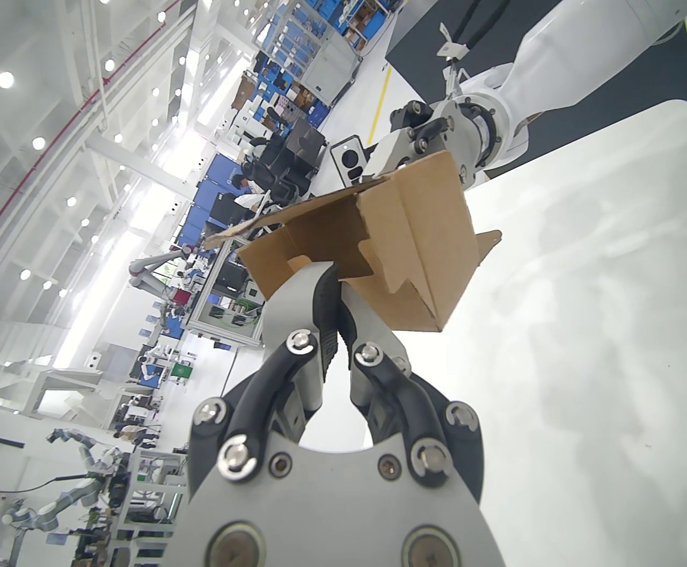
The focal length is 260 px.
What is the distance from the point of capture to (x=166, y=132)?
7.464 meters

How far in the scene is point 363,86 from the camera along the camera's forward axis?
13.872 ft

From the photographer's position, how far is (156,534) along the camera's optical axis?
9.258 ft

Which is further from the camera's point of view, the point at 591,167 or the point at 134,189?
the point at 134,189

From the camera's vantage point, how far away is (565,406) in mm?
328

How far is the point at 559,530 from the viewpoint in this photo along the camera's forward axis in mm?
275

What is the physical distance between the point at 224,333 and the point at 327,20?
19.987 ft

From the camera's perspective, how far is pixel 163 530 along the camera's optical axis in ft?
9.124

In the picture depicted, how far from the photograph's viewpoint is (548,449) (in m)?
0.324

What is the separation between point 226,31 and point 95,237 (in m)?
6.981

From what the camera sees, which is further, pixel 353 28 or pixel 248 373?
pixel 353 28

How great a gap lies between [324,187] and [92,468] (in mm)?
4680

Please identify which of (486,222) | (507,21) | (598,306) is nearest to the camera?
(598,306)

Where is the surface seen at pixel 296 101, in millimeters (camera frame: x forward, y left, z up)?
(6783, 1068, 5015)

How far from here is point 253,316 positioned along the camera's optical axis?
3.101 meters

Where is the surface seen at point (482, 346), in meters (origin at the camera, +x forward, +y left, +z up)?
(0.457, -0.266, -0.107)

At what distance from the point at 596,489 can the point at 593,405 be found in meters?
0.099
